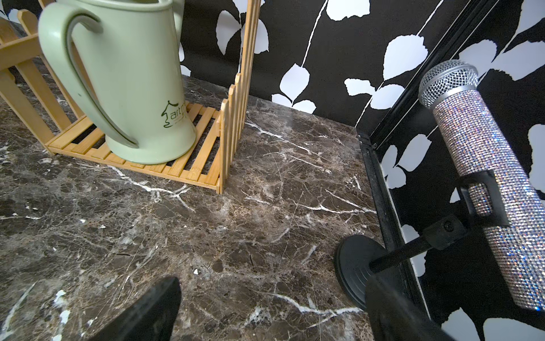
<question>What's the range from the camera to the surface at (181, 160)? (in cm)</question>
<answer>34.5 cm</answer>
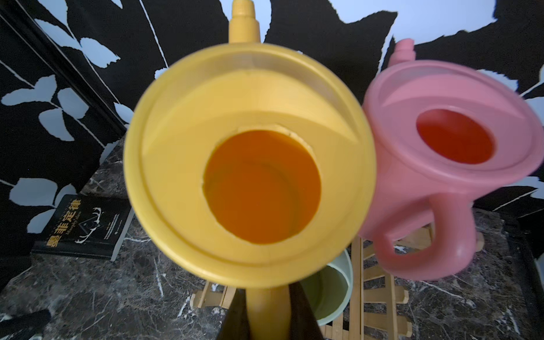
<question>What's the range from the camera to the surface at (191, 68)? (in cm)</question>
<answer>6.9 cm</answer>
